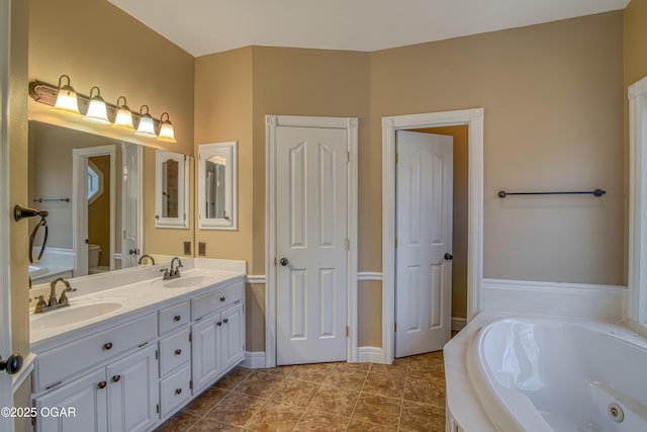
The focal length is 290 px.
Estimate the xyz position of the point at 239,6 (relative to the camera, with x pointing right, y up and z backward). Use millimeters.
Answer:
(-560, 1389, -1949)

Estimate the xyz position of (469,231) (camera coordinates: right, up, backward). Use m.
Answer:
(1.10, -0.11, -2.22)

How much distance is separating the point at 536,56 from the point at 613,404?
85.2 inches

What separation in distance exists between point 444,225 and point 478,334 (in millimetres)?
1227

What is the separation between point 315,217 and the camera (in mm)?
2441

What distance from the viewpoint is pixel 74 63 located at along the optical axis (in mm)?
1745

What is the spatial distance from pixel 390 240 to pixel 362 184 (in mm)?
519

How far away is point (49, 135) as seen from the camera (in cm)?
161

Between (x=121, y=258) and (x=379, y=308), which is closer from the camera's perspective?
(x=121, y=258)

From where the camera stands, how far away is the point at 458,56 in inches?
88.5

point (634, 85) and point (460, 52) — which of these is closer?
point (634, 85)

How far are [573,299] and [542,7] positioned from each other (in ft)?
6.39

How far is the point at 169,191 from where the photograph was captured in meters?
2.40

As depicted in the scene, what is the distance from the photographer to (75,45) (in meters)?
1.75

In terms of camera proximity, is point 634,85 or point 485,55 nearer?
point 634,85

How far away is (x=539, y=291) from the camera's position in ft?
6.74

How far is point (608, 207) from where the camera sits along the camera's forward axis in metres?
1.93

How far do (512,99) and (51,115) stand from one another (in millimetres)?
2923

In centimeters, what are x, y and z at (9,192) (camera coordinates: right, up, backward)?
(-92, 7, -86)

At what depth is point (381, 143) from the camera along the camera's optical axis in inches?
96.2

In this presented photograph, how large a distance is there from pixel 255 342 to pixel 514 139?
2.53 meters
